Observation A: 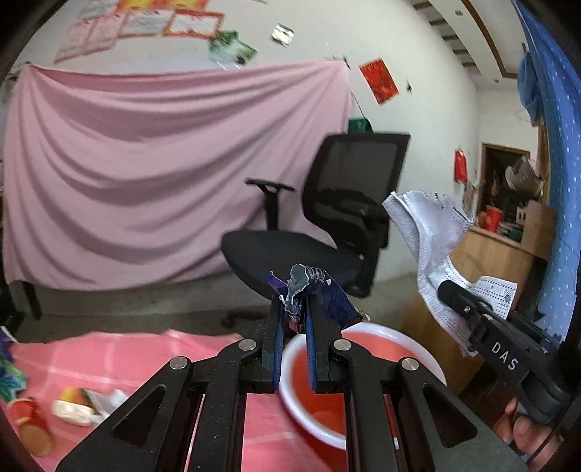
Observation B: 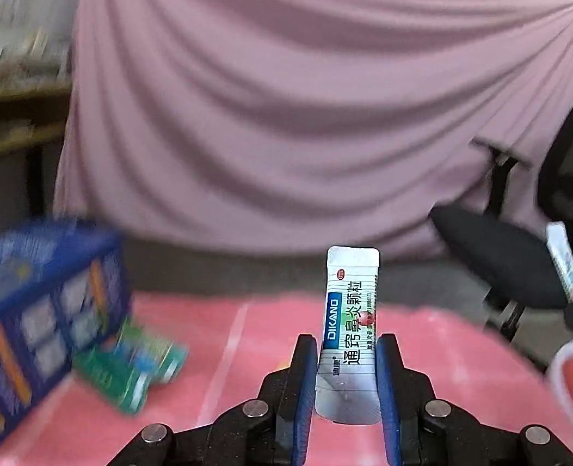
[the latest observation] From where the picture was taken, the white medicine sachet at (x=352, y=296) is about 133 millimeters away.
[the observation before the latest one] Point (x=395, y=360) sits 369 millimeters from the camera.
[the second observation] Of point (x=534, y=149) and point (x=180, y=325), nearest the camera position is point (x=180, y=325).
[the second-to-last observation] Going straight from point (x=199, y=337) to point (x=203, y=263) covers 709 millimeters.
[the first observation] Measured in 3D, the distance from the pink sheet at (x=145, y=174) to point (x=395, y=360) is 1025 millimeters.
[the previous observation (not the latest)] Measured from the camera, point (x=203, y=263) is 965 millimeters away.
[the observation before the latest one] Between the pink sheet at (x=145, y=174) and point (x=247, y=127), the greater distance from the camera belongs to point (x=247, y=127).
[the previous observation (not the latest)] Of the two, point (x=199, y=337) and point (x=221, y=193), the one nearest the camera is point (x=199, y=337).
